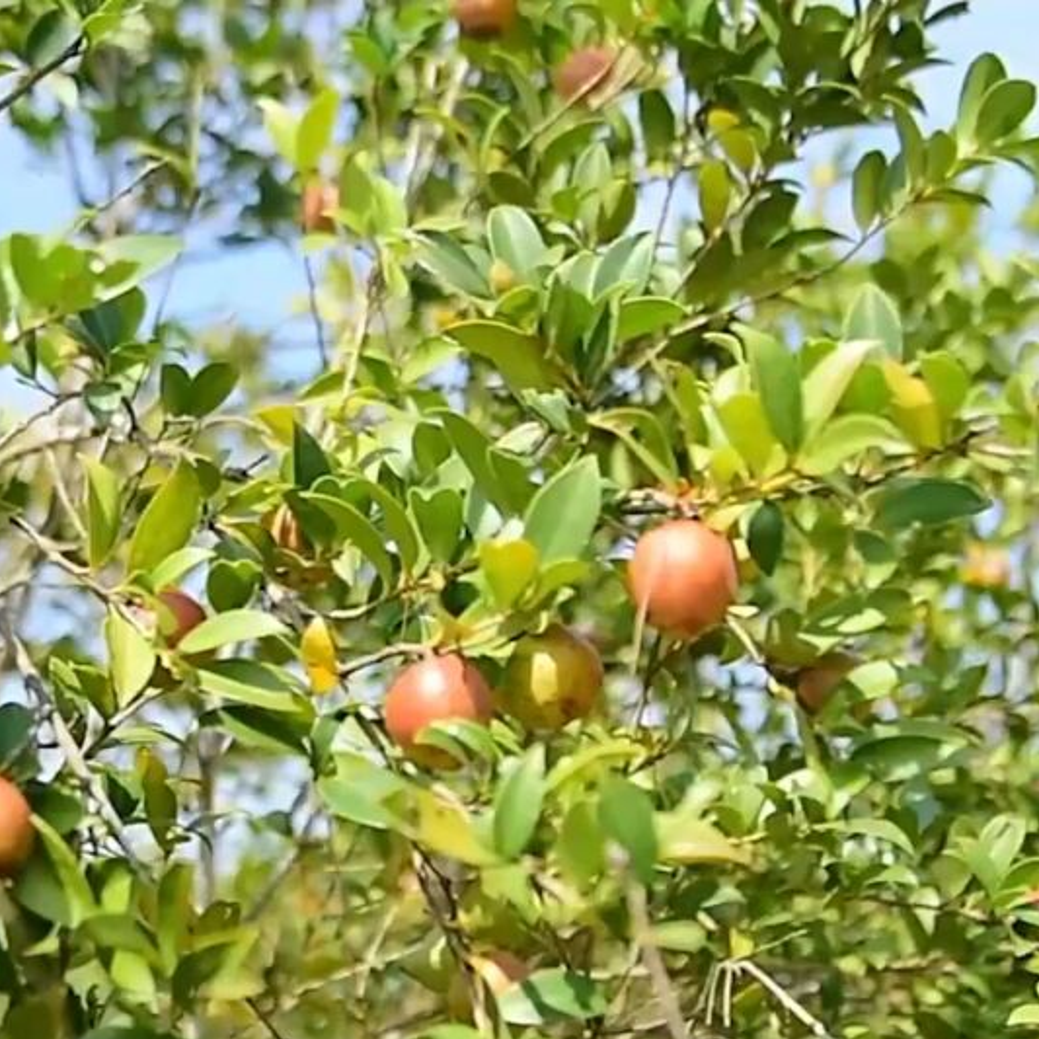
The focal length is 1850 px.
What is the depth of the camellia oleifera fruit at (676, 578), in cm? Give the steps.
Edge pixels: (683, 518), (683, 639)
Actual size ~ 5.9 cm
Size in the image = 639 - 518 = 121 px
Depth = focal length * actual size / size in the image = 1850 * 5.9 / 121 = 90.2 cm
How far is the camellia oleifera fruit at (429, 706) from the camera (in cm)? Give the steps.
Edge pixels: (471, 664), (400, 746)
Actual size ~ 5.3 cm
Size in the image = sqrt((471 - 400)**2 + (746 - 664)**2) = 108 px
Depth = focal length * actual size / size in the image = 1850 * 5.3 / 108 = 90.8 cm
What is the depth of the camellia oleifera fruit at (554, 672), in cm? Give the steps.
Edge pixels: (554, 626), (554, 730)
Actual size ~ 5.2 cm
Size in the image = 730 - 626 = 104 px
Depth = focal length * actual size / size in the image = 1850 * 5.2 / 104 = 92.5 cm
